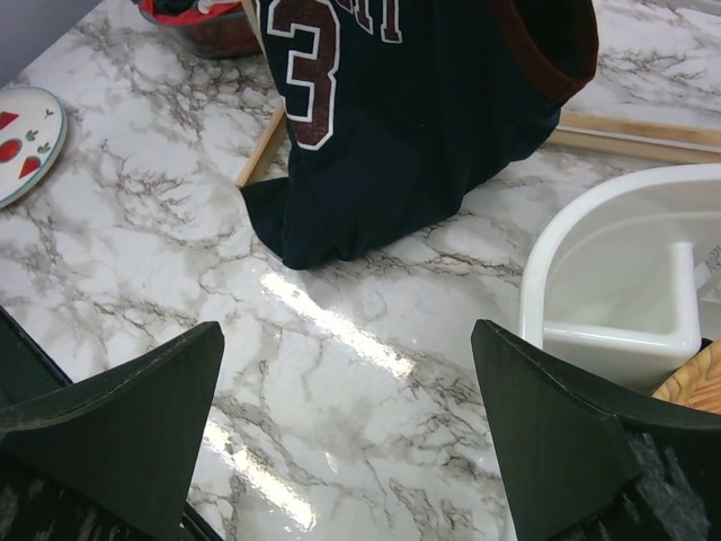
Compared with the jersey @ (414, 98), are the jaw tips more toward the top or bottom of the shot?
bottom
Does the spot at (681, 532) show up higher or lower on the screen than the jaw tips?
lower
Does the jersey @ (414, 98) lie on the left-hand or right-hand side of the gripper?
right
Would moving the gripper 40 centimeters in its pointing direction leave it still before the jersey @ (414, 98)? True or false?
false
